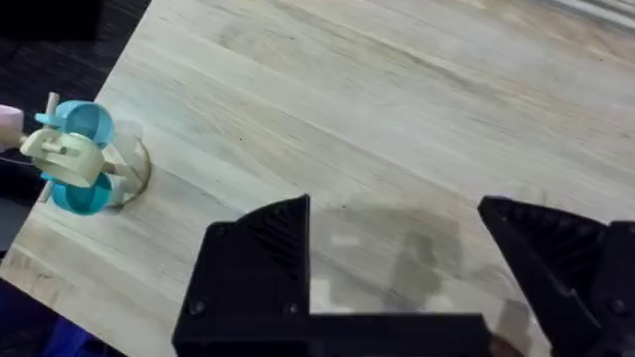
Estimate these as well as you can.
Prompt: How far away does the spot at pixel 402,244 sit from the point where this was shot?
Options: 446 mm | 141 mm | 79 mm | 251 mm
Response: 446 mm

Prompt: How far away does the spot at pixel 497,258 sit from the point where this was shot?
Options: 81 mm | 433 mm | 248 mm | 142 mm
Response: 433 mm

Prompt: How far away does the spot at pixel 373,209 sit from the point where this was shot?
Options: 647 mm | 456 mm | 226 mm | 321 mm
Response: 456 mm

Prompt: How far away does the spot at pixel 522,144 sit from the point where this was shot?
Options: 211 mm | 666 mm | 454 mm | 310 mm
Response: 454 mm

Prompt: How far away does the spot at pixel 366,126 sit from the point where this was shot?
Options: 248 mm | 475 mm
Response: 475 mm

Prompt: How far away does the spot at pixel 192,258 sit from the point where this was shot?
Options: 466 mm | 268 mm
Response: 466 mm

